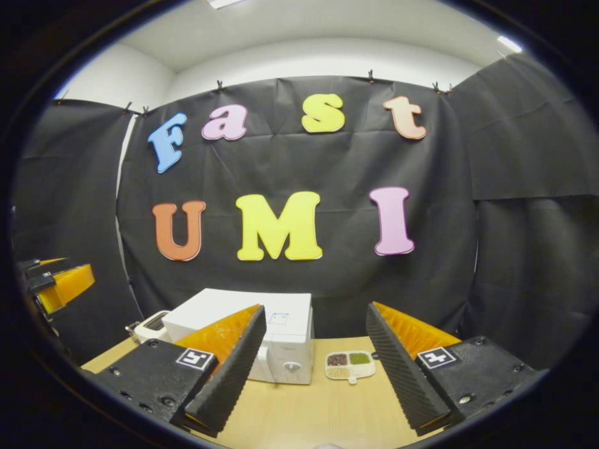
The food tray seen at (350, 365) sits 0.489m from the camera.
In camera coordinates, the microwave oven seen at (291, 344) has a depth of 0.395m.
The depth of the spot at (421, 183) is 0.735m.
